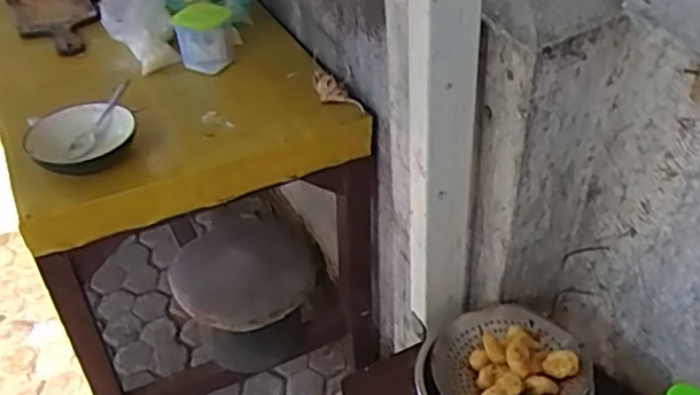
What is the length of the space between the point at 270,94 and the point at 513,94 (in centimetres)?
63.9

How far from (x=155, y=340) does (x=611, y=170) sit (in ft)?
4.408

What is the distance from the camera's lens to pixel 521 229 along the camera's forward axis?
2.552 feet

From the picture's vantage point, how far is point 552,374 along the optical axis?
2.567 ft

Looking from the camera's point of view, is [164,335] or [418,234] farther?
[164,335]

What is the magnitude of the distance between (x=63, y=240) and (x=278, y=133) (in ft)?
1.250

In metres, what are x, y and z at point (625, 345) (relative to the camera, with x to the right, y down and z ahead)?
(0.325, 0.174, 0.820)

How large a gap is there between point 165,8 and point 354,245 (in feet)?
2.017

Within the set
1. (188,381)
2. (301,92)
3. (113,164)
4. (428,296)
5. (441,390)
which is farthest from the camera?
(188,381)

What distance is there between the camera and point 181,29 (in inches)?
49.02

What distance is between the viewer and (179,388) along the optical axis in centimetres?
145.3

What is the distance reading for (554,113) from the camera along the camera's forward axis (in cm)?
68.9

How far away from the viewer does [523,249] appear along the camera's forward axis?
80.9 centimetres

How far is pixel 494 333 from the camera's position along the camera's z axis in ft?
2.713

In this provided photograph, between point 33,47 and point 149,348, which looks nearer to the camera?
point 33,47

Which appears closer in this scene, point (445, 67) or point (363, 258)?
point (445, 67)

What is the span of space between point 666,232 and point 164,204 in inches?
28.83

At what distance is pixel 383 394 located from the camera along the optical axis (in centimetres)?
83.7

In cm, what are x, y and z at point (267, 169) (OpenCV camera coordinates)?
(-14.0, -4.8, 118.6)

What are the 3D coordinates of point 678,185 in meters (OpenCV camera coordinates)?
(0.318, -0.012, 0.674)

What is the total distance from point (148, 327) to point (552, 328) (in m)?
1.249

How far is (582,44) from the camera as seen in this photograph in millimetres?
648

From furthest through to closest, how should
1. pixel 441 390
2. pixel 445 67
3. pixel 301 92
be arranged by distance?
pixel 301 92 > pixel 441 390 > pixel 445 67
